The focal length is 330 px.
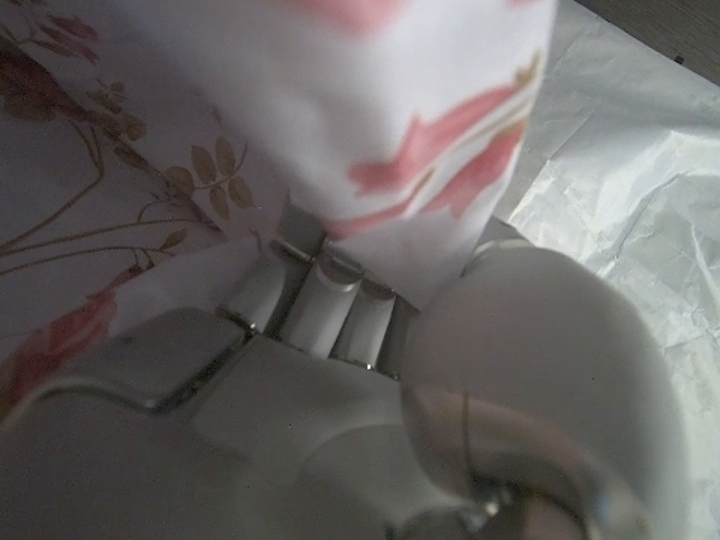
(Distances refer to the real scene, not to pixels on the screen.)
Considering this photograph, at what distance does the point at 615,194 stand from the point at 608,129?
0.113 metres

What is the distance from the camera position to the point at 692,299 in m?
0.514

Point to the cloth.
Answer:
[395, 105]

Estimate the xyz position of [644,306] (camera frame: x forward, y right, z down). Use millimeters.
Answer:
(503, 444, 53)

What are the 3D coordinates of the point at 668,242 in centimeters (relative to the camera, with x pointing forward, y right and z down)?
(54.3, 51.8, -4.3)

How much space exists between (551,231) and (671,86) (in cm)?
48.4

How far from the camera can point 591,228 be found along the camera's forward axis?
51.7 centimetres

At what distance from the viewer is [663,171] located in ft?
1.899

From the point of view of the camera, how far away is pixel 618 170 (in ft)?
1.806

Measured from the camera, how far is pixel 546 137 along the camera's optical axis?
550mm

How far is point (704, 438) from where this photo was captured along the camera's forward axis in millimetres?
445

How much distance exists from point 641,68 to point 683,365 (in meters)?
0.566

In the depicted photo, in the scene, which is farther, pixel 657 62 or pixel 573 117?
pixel 657 62

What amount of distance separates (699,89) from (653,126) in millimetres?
227

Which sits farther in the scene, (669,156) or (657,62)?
(657,62)

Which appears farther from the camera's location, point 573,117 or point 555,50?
point 555,50

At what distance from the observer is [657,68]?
2.248ft

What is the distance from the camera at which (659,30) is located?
1395 mm
